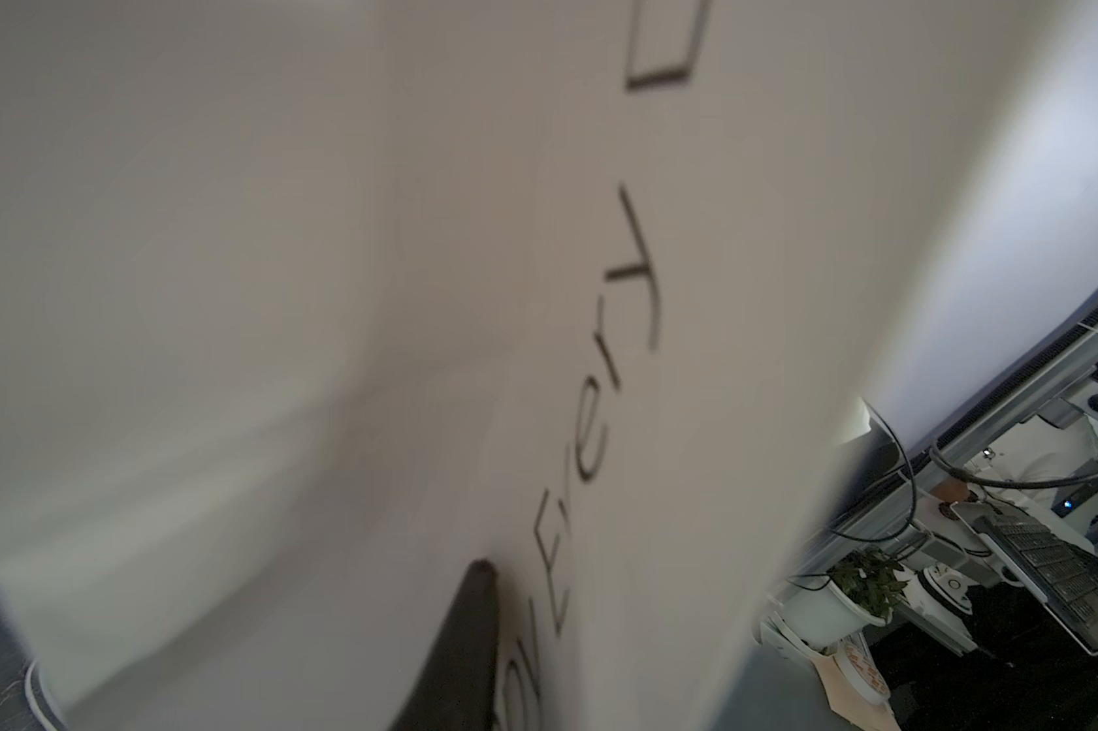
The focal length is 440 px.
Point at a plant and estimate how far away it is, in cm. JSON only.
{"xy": [862, 574], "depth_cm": 73.6}
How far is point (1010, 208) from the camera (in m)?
0.553
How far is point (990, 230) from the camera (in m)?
0.565
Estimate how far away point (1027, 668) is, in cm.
135.2
